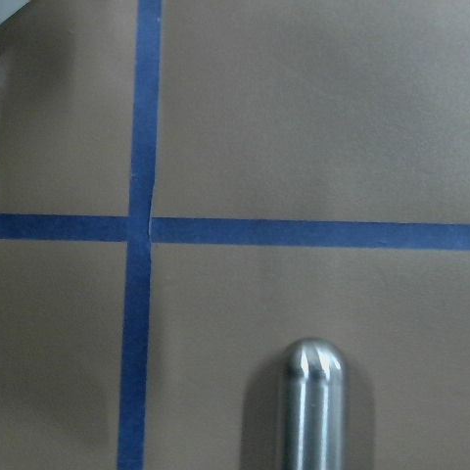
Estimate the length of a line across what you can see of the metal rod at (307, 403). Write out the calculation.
True size ≈ 2.2 cm
Edge pixels: (280, 403), (345, 405)
Size in pixels = sqrt((345 - 280)^2 + (405 - 403)^2) = 65 px
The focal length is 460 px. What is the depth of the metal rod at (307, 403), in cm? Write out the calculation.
Distance = focal length * true size / size in pixels = 460 * 2.2 / 65 = 15.6 cm
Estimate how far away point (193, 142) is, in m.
0.175
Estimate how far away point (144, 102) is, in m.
0.177
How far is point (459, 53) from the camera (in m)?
0.175
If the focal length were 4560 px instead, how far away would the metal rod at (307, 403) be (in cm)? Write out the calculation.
Distance = focal length * true size / size in pixels = 4560 * 2.2 / 65 = 154.3 cm
